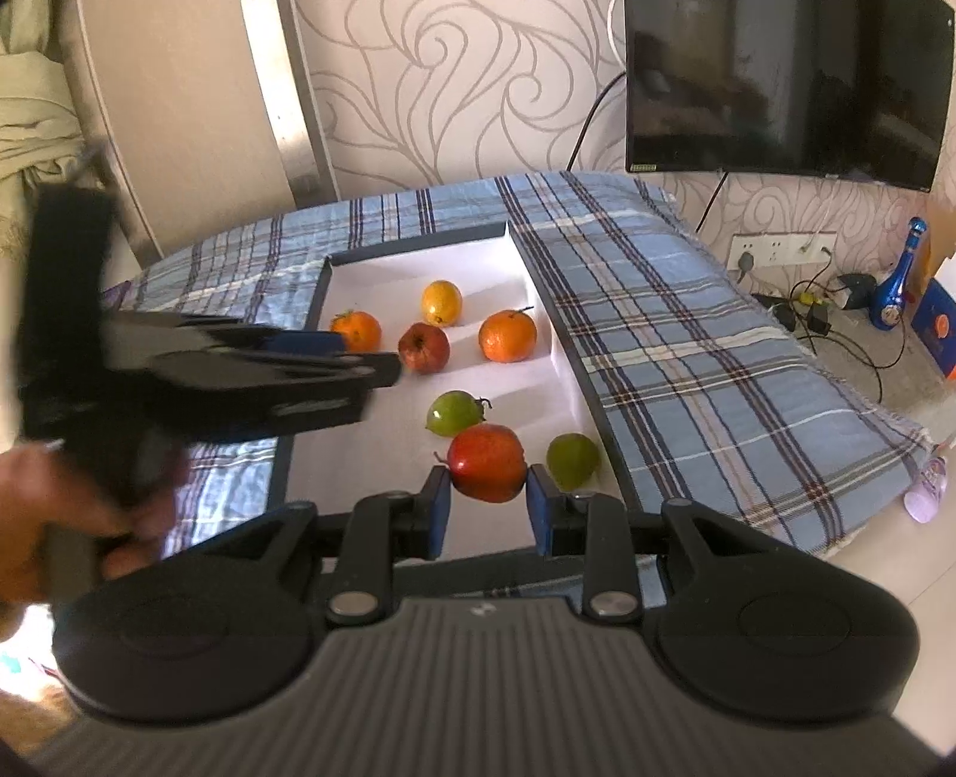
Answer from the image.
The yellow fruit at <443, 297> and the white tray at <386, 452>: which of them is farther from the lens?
The yellow fruit.

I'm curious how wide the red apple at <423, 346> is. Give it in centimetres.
3.3 centimetres.

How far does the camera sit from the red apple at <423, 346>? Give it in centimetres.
28.1 centimetres.

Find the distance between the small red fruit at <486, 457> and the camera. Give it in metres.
0.136 metres.

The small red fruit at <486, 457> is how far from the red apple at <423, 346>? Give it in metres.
0.156 metres.

